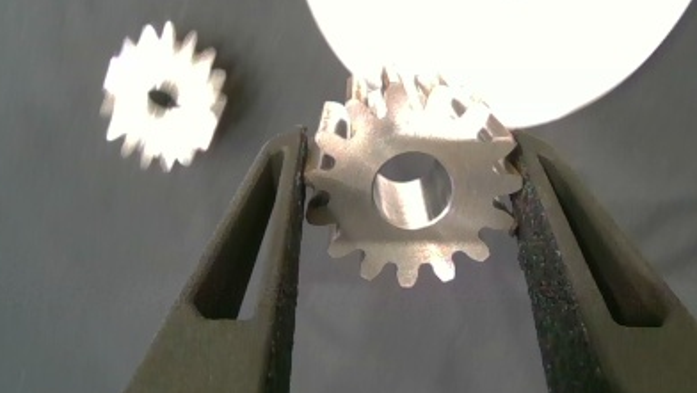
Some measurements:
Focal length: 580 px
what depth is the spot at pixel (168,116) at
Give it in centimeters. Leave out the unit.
19.6
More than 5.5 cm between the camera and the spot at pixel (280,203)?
Yes
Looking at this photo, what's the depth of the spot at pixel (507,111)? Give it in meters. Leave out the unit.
0.204
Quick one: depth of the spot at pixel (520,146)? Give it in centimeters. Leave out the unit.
11.1
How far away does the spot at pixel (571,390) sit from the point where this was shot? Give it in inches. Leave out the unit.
3.3
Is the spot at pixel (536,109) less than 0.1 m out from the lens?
No
